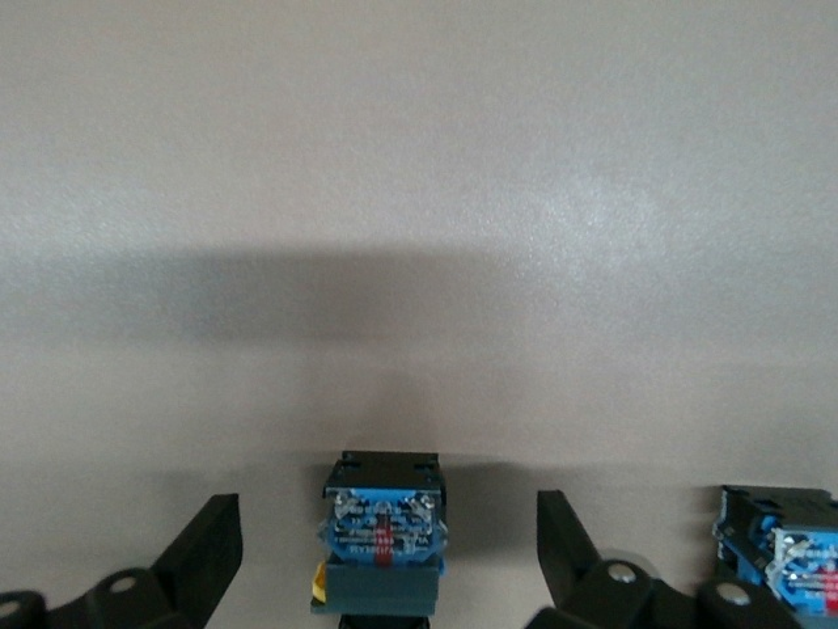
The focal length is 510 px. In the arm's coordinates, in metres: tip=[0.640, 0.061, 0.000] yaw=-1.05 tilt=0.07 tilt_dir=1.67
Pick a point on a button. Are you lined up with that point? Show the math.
Button: at (385, 505)
Going straight down, the gripper lands at: (388, 501)
Offset right in the image ≈ 0.002 m
Offset up in the image ≈ 0.012 m
Image right, in the arm's axes = (cos(yaw), sin(yaw)) = (cos(-1.05), sin(-1.05)) = (0.498, -0.867)
Image up, in the arm's axes = (-sin(yaw), cos(yaw)) = (0.867, 0.498)
Move = offset right * image right + offset up * image up = 0.002 * (0.498, -0.867) + 0.012 * (0.867, 0.498) = (0.011, 0.004) m
Target = tip + move = (0.640, 0.061) + (0.011, 0.004) = (0.651, 0.065) m
Distance to move = sqrt(0.011^2 + 0.004^2) = 0.012 m
Lined up (within 0.02 m)? 0.012 < 0.02, so yes
